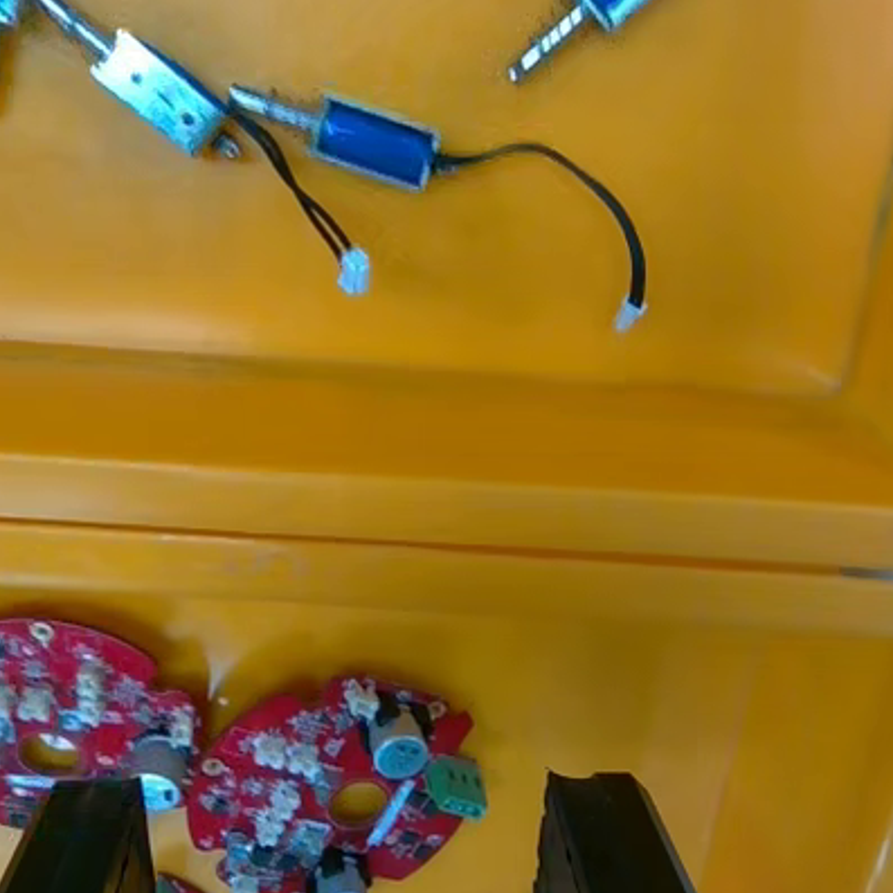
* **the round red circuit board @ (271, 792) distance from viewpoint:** 11 inches
